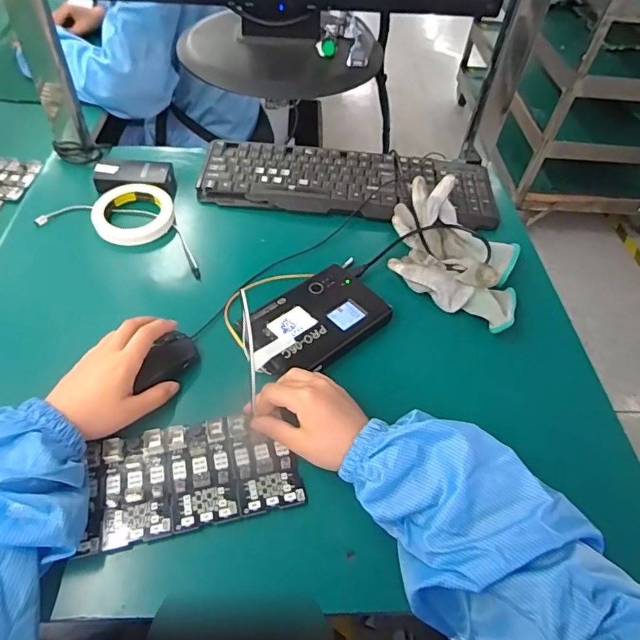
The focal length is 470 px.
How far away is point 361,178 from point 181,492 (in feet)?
1.641

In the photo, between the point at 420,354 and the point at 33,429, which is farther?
the point at 420,354

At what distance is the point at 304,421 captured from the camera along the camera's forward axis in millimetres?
410

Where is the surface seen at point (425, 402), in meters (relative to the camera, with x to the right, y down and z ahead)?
(0.134, 0.106, 0.607)

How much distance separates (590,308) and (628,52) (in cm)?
88.6

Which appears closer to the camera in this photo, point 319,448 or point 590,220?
point 319,448

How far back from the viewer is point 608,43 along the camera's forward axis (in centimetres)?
167.6

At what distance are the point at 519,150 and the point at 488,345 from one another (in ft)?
4.725

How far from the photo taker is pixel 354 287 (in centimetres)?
56.6

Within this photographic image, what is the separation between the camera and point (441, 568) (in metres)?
0.350

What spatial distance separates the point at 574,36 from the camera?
5.981 feet

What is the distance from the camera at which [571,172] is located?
1731 mm

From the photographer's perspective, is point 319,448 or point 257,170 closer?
point 319,448

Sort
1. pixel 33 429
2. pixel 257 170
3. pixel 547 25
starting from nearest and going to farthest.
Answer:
1. pixel 33 429
2. pixel 257 170
3. pixel 547 25

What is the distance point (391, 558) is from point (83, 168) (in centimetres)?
67.9

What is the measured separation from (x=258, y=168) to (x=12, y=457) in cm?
50.8

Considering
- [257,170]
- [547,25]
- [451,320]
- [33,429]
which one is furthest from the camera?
[547,25]

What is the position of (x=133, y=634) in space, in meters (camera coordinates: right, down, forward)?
(-0.370, 0.626, 0.921)

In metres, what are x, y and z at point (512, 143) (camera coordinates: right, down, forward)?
(0.712, -0.653, 1.783)

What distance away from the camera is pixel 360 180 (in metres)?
0.704

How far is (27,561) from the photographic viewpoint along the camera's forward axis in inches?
13.52

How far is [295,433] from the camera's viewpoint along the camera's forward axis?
418mm

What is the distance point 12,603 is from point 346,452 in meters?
0.268
